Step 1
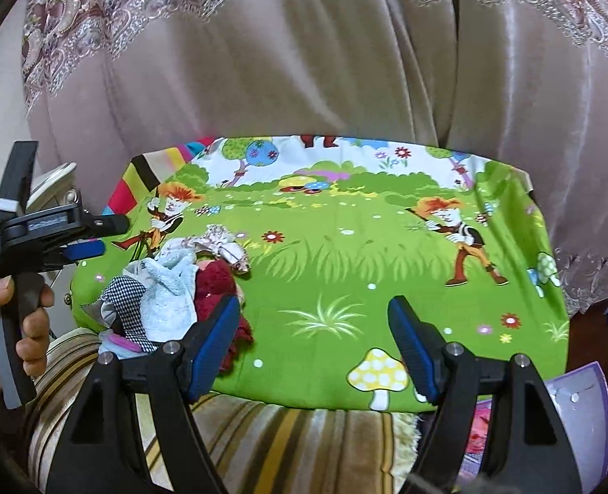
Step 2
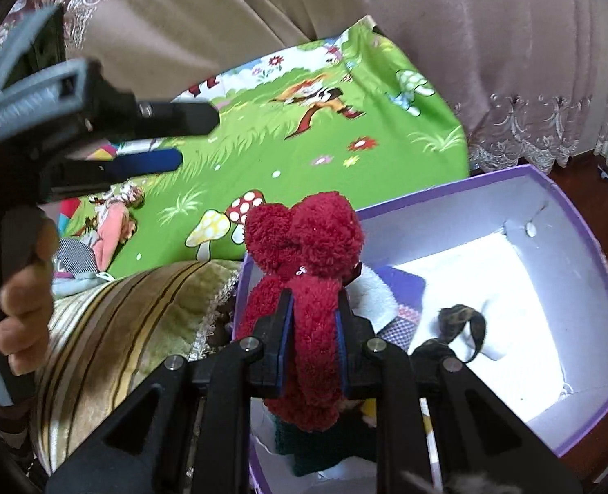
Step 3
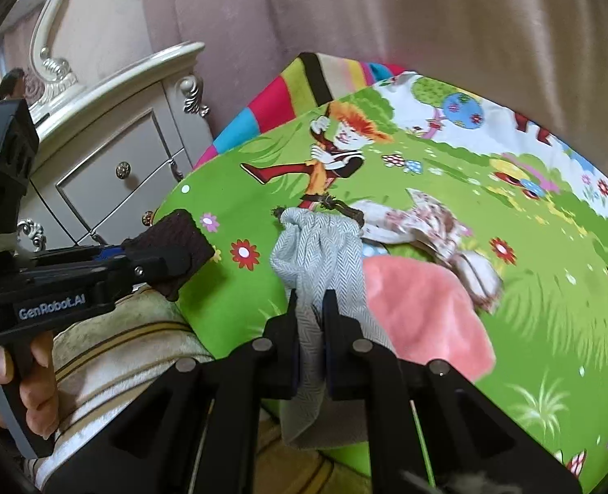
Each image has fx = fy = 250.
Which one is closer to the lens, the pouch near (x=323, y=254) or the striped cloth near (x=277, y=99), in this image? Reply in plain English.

Should be the pouch.

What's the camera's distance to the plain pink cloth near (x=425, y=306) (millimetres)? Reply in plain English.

Depth: 164 mm.

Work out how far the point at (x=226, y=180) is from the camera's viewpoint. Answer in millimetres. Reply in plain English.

The point at (x=226, y=180) sits about 279 mm away.

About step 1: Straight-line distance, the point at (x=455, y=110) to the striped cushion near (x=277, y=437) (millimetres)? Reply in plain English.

My estimate is 714 mm.

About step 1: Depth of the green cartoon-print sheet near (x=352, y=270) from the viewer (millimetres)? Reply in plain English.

357 mm or so.

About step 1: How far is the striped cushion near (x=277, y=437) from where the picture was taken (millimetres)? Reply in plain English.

The depth is 155 mm.

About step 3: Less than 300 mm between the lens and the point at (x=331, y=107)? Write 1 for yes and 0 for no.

0

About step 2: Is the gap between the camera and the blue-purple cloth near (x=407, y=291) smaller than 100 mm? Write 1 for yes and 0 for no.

0

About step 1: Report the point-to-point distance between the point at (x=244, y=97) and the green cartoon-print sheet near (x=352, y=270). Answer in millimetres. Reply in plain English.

About 528 mm apart.

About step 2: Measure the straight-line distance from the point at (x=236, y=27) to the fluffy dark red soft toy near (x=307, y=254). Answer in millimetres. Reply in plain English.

Around 688 mm, point to point.

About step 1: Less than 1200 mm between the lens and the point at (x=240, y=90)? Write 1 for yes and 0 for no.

1

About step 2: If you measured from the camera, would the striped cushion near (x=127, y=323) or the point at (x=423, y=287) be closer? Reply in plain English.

The striped cushion near (x=127, y=323) is closest.

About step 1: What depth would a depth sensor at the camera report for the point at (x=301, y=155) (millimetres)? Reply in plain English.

Around 661 mm.

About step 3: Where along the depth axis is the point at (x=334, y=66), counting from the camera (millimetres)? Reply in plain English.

That's 351 mm.

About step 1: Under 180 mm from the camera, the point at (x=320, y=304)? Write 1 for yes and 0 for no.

0

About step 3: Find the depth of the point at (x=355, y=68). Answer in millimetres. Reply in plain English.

Depth: 393 mm.

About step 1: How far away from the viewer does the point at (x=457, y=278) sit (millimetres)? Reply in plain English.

Roughly 322 mm from the viewpoint.

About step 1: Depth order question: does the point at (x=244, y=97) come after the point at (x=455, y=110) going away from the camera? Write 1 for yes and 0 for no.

1

